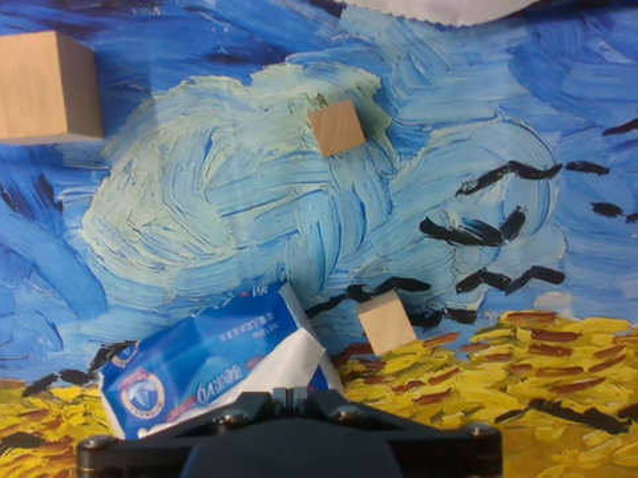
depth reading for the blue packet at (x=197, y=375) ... 38.7 centimeters
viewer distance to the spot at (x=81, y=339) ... 42.5 centimeters
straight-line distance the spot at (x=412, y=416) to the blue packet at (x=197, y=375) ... 15.7 centimeters
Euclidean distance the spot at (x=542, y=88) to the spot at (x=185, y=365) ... 30.0 centimeters
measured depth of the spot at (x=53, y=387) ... 42.8 centimeters
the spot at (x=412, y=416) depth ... 43.2 centimeters
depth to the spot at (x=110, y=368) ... 40.0 centimeters
